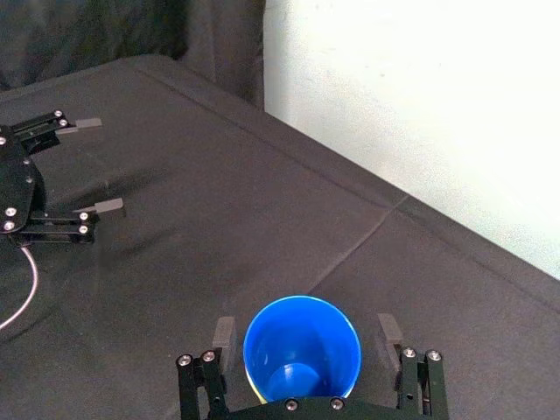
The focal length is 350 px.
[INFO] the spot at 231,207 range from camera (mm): 392
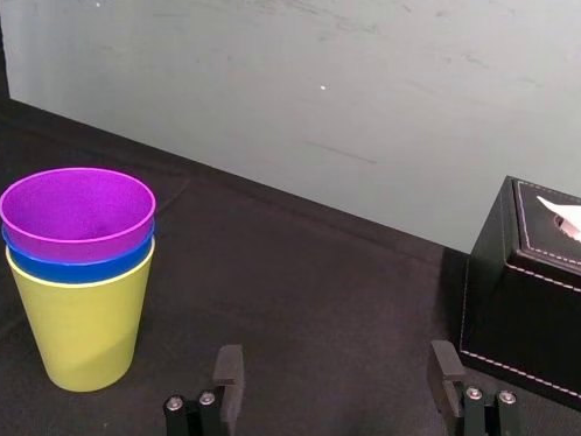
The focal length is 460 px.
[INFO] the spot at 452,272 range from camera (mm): 401
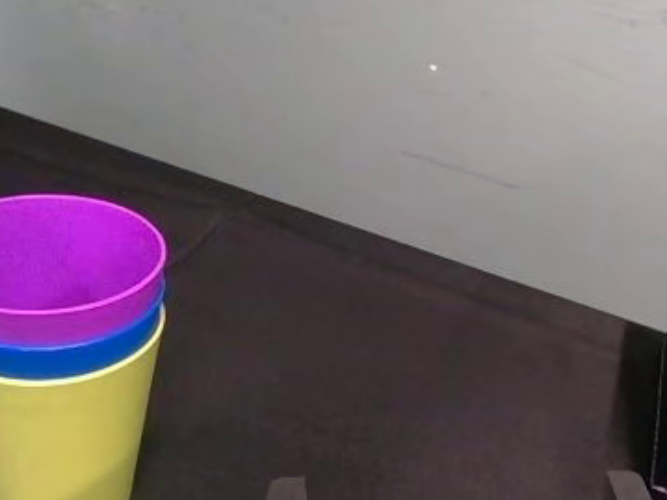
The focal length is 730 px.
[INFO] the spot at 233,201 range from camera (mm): 478
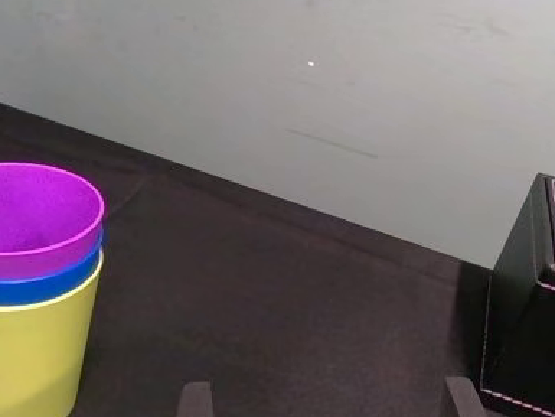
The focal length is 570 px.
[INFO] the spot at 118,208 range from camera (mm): 411
